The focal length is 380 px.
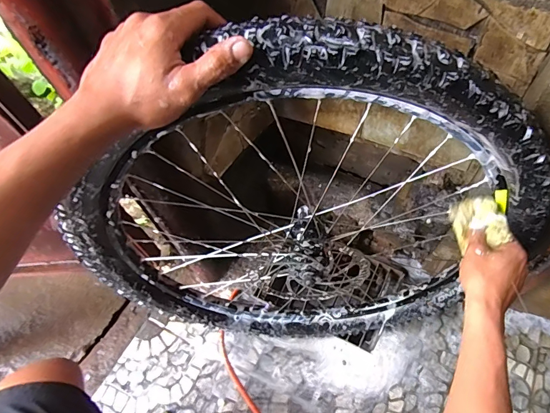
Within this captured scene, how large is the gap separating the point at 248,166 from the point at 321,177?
0.161m

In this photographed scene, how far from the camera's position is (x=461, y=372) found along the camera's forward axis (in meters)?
0.394

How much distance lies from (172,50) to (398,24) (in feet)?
1.086

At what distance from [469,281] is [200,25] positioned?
0.403 meters

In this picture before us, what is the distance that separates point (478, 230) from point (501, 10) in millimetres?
273

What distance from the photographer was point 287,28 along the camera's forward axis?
0.312 m

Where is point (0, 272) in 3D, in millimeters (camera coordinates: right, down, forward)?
(-184, 45, 281)

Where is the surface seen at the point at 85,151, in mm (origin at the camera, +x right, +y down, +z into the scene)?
(-140, -42, 302)

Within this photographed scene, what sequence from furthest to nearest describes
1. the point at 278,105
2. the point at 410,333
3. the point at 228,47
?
the point at 410,333
the point at 278,105
the point at 228,47

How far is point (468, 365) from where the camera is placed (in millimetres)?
388

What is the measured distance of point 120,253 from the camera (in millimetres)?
588

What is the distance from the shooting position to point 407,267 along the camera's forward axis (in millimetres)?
879

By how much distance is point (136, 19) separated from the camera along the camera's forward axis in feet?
1.023

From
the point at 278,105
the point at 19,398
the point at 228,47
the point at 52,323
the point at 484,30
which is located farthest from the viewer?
the point at 52,323

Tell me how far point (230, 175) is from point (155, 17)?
478 mm

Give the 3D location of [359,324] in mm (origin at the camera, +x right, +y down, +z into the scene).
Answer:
(176, 243, 766)

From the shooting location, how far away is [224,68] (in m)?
0.304

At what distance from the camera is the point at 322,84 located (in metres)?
0.333

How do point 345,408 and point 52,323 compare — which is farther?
point 52,323

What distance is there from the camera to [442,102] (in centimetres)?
33.4

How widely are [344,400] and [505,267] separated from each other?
0.478m

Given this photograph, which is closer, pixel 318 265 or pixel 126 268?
pixel 318 265

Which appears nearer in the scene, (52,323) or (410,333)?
(410,333)
